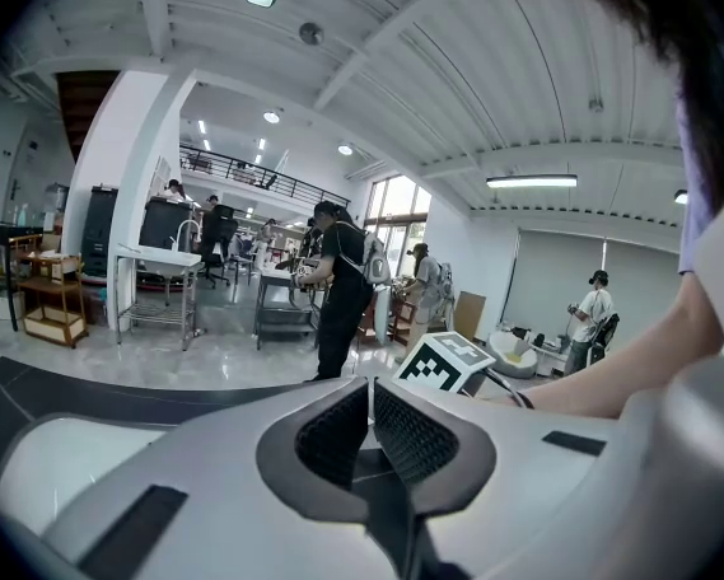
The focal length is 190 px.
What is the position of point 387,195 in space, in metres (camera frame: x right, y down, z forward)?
(0.713, -2.689, 5.055)

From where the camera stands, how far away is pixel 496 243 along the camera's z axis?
341.1cm

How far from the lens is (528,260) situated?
304.7cm

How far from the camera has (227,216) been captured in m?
2.149

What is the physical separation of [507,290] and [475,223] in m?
1.614

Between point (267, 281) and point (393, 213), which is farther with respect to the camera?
point (393, 213)

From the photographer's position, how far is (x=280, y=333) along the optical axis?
221.5cm

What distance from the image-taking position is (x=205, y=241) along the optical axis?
2028mm

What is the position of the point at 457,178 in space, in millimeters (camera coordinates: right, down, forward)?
(1616, -1888, 2760)

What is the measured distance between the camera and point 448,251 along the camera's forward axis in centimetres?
417.5

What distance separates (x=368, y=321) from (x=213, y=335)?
1866mm

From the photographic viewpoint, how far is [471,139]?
174.5 cm

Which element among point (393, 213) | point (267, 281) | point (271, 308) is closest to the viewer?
point (267, 281)

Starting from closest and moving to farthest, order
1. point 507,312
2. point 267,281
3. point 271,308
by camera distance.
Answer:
point 267,281, point 271,308, point 507,312

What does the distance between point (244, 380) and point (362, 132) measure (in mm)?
2878

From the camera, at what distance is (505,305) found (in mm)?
3372

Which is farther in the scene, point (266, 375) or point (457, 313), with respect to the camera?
point (457, 313)

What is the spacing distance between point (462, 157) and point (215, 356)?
3.655 metres

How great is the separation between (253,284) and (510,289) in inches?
190.96

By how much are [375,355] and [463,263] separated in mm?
2967

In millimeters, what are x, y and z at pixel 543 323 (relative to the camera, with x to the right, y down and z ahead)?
(3446, 684, 2801)

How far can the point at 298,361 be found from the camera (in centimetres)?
177.8
